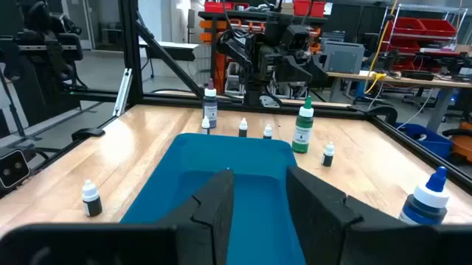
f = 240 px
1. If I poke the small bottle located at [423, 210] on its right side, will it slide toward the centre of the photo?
yes
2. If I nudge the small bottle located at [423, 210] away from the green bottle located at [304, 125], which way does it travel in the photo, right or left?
right
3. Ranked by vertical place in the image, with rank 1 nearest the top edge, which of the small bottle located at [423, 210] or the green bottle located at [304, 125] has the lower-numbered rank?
the green bottle
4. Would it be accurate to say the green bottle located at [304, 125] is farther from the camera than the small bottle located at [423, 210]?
yes
